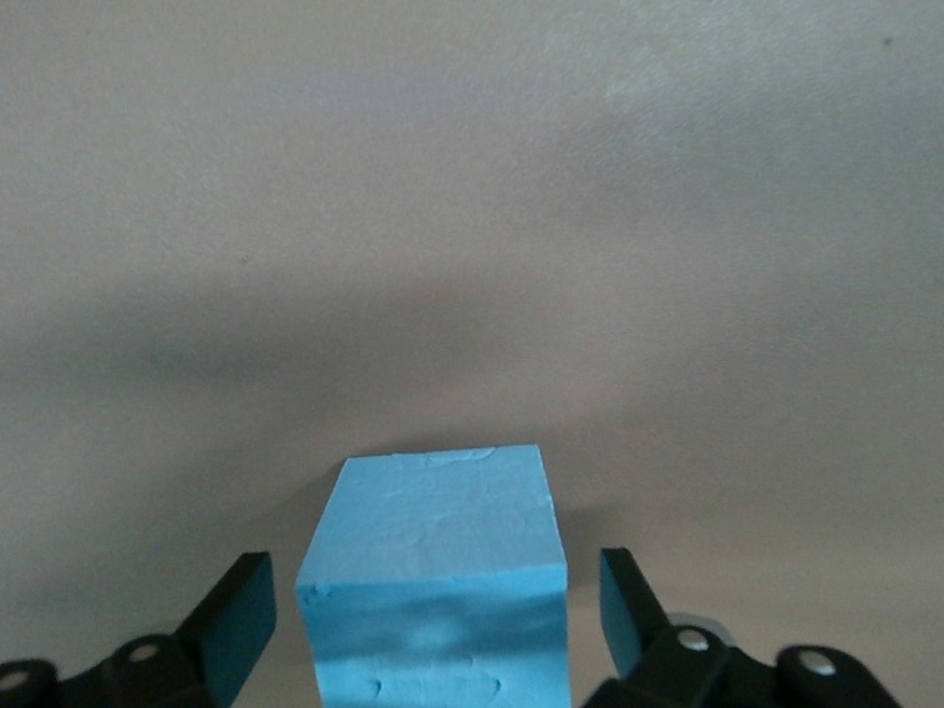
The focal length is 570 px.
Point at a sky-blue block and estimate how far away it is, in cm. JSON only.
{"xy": [431, 589], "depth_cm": 12.1}
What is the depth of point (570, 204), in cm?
15.7
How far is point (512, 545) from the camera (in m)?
0.129
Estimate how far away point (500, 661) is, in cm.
12.7
